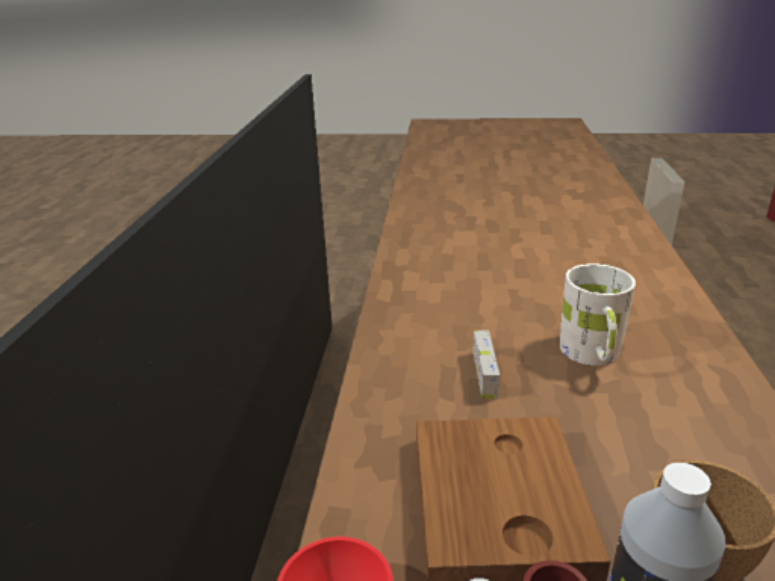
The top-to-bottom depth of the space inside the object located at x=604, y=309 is 105mm.
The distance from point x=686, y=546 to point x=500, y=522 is 180mm.
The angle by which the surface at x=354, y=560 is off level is 56°.
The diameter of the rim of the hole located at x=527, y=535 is 45mm.
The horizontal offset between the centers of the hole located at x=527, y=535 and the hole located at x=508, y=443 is 118mm.
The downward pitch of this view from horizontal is 29°.
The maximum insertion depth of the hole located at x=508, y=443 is 6mm.
